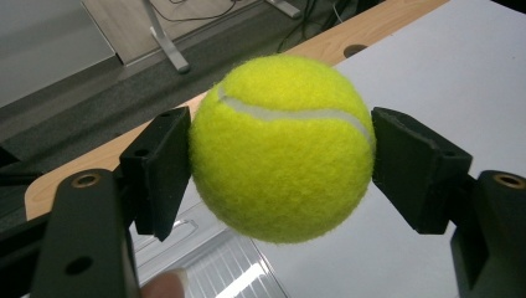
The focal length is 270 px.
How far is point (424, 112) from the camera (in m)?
0.354
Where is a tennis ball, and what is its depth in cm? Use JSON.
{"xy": [282, 133], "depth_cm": 6.4}
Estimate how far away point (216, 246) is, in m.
0.277
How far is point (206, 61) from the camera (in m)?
1.575
